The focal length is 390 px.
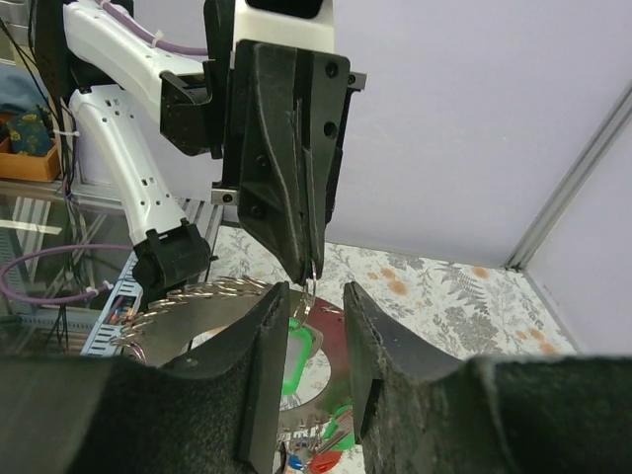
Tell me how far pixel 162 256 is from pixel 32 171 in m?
0.453

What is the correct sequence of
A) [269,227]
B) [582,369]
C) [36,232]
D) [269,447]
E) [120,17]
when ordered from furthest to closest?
[36,232] → [120,17] → [269,227] → [269,447] → [582,369]

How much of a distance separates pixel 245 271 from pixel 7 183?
0.485 m

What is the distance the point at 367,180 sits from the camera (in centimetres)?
81.9

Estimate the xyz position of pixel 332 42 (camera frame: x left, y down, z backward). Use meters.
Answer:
(-0.007, -0.113, -0.219)

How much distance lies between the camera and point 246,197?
227 mm

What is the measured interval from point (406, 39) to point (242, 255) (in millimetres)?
478

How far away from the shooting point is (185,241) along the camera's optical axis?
499 millimetres

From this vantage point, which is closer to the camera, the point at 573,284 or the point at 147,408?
the point at 147,408

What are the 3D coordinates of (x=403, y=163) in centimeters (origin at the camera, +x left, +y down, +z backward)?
(-17.3, -16.1, -79.8)

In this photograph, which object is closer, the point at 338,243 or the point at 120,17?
the point at 120,17

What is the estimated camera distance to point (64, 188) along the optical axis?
733 millimetres

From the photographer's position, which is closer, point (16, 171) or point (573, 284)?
point (16, 171)

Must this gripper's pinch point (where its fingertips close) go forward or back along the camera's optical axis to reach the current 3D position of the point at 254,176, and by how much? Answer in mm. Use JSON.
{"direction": "forward", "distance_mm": 72}

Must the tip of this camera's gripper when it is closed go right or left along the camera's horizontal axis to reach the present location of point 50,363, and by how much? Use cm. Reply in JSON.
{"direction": "left", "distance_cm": 2.3}

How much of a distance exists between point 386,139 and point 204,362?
29.23 inches

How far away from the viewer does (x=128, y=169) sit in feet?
1.539

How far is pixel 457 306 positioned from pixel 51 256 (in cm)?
72.1

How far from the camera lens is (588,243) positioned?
78.6 centimetres

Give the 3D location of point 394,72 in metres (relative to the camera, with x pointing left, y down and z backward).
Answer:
(-0.134, -0.302, -0.687)

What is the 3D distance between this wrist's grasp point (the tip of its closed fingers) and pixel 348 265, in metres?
0.630

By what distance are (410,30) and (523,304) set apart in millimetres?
590

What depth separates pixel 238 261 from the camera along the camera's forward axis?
0.706 meters

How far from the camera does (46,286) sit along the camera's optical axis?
0.563m

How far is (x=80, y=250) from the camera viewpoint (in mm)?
632

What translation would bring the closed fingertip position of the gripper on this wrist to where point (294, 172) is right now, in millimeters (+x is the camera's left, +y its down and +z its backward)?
(11, -52, -40)

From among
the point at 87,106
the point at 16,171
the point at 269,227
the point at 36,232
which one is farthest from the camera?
the point at 16,171
